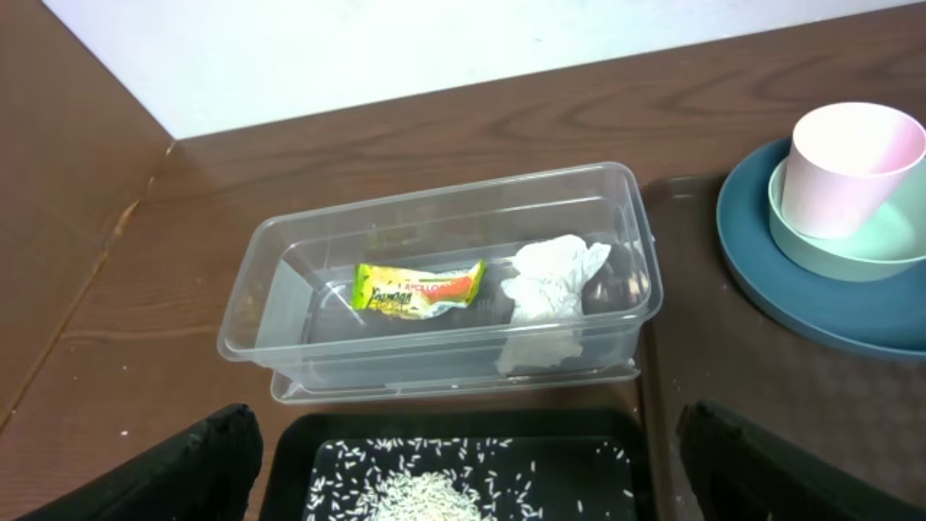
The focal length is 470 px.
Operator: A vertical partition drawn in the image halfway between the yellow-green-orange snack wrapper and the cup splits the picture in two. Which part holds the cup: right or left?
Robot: right
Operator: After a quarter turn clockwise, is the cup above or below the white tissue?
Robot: below
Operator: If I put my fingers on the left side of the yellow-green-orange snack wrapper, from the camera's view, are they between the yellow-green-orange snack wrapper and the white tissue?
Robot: no
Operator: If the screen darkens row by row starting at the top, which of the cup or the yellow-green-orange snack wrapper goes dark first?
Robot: the cup
